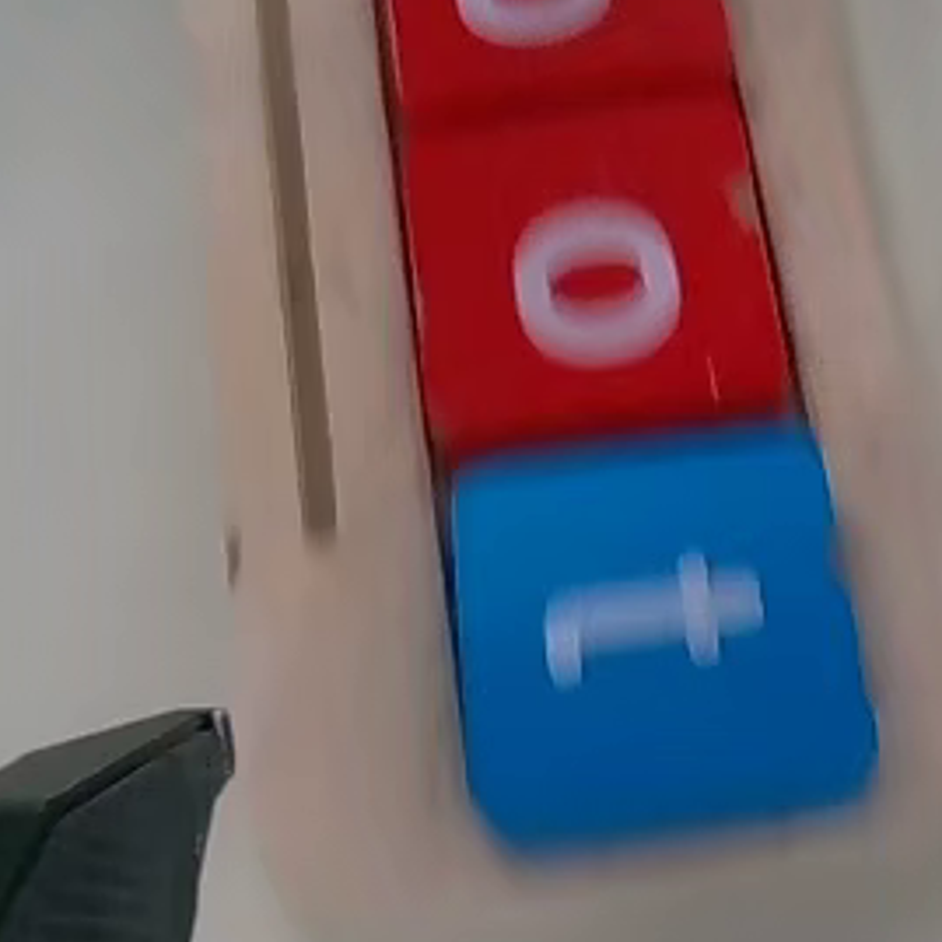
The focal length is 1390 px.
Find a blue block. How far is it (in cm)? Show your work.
Position in the image: (649, 600)
Endpoints: (460, 665), (852, 609)
Size in the image = √((852 - 460)² + (665 - 609)²) = 396 px
Physical size ≈ 3.1 cm
Distance from the camera = focal length · physical size / size in the image = 1390 · 3.1 / 396 = 10.9 cm
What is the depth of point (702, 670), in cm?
10.7
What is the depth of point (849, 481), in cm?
12.1
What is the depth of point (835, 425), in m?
0.122
